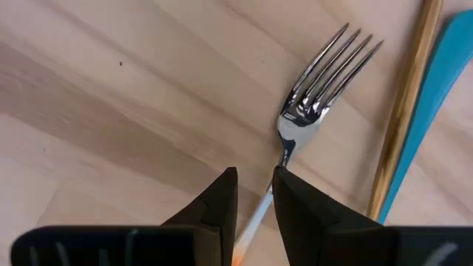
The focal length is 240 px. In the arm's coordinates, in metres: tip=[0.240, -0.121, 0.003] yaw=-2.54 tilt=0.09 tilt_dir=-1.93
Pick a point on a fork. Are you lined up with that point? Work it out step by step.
Fork: pixel (314, 94)
Going straight down, the gripper lands at: (253, 162)
Offset right in the picture ≈ 0.029 m
Offset up in the picture ≈ 0.035 m
Picture right, in the arm's axes = (cos(yaw), sin(yaw)) = (cos(-2.54), sin(-2.54)) = (-0.824, -0.566)
Picture up, in the arm's axes = (-sin(yaw), cos(yaw)) = (0.566, -0.824)
Move = offset right × picture right + offset up × picture up = 0.029 × (-0.824, -0.566) + 0.035 × (0.566, -0.824) = (-0.004, -0.045) m
Target = tip + move = (0.240, -0.121) + (-0.004, -0.045) = (0.236, -0.166) m
Length of the move = √((-0.004)² + (-0.045)²) = 0.045 m
Lined up (within 0.02 m)? 0.045 ≥ 0.02, so no
